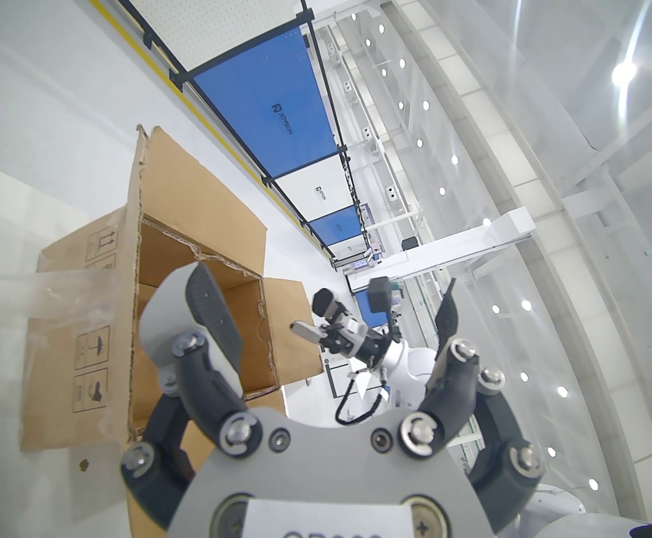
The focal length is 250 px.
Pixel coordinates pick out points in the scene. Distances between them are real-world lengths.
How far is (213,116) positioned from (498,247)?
18.523 ft

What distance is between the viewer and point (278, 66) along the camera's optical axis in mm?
1956

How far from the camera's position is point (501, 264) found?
18.915ft

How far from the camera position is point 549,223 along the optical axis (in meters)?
4.646

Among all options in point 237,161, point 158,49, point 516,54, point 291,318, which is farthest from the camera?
point 516,54

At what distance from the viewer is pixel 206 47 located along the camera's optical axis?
1700mm

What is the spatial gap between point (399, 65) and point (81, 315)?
8.368 meters

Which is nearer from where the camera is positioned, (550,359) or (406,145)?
(550,359)

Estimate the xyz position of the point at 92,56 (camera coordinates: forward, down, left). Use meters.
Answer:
(1.101, -1.089, 1.225)

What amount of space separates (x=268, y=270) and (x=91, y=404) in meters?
2.272

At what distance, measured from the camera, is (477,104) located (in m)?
5.074

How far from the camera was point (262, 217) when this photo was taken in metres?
2.725

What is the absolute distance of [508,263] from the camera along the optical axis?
560.1cm

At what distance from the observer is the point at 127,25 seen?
1381mm

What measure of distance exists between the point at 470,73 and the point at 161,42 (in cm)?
620.5

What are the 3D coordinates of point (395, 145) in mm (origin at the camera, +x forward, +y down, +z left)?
(7016, -3597, -1823)

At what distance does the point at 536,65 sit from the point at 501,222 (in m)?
2.814

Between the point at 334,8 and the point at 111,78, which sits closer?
the point at 111,78

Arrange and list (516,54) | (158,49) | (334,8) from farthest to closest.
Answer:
(334,8)
(516,54)
(158,49)

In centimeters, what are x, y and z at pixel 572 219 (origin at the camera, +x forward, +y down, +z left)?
(440.9, -95.9, -462.5)

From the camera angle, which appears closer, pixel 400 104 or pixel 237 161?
pixel 237 161

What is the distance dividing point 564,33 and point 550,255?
3.688m

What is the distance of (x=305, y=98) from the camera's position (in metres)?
2.264
